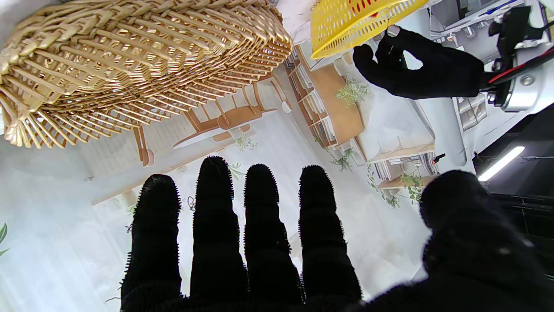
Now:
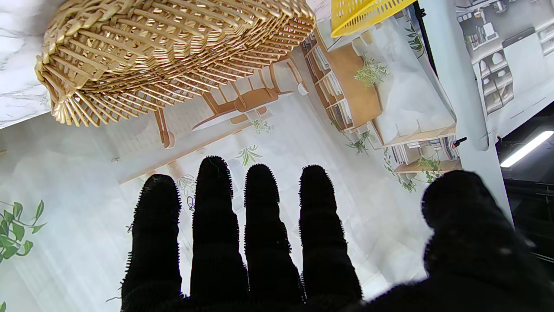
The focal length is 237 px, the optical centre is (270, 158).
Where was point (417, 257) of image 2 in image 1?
[403, 272]
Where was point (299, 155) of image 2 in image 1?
[283, 173]
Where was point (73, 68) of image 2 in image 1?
[27, 90]
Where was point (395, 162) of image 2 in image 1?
[379, 178]
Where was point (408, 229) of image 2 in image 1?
[393, 246]
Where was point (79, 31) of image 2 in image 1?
[36, 51]
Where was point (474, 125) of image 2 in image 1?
[452, 141]
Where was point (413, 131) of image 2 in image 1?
[394, 148]
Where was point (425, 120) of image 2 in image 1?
[405, 137]
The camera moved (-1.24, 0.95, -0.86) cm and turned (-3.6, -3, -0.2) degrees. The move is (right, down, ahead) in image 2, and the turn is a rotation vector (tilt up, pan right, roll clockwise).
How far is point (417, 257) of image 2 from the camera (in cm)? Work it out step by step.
Same point in image 1: (403, 272)
Lens distortion: small
Without the rotation = (403, 272) rotated by (3.6, 3, 0.2) degrees = (415, 258)
Disparity in x = 415 - 417 = -2 px, too small to triangulate
Depth by eye ≈ 102.2 cm
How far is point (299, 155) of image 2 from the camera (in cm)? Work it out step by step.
Same point in image 1: (283, 173)
Lens distortion: small
Without the rotation = (283, 173) rotated by (3.6, 3, 0.2) degrees = (295, 158)
Disparity in x = 295 - 299 = -4 px, too small to triangulate
Depth by eye ≈ 82.4 cm
